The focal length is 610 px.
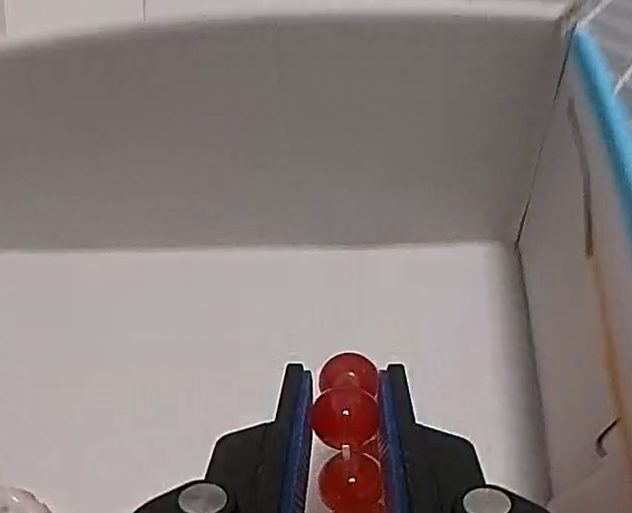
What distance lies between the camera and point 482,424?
214 millimetres

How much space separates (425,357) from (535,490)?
68 mm

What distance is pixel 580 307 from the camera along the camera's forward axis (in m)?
0.168

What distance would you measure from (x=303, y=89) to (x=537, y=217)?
0.326 ft

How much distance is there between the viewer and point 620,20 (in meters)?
0.375

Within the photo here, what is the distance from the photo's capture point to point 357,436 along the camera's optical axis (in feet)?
0.374

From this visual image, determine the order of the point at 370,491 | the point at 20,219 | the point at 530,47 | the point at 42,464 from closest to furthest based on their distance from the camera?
1. the point at 370,491
2. the point at 530,47
3. the point at 42,464
4. the point at 20,219

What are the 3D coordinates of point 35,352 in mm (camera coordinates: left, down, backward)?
(126, 43, -249)

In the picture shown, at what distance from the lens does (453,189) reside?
0.228 metres

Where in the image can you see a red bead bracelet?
[347, 418]

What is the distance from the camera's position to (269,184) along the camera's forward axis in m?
0.232

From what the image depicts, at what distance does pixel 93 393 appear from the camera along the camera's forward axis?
0.236 metres

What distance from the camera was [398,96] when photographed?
0.630ft

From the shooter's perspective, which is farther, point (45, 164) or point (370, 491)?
point (45, 164)

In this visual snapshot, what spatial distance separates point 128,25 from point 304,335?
136mm

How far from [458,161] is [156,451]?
15.8cm

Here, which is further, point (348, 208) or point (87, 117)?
point (348, 208)

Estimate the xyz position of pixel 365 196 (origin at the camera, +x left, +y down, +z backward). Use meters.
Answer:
(-0.019, -0.024, -0.235)
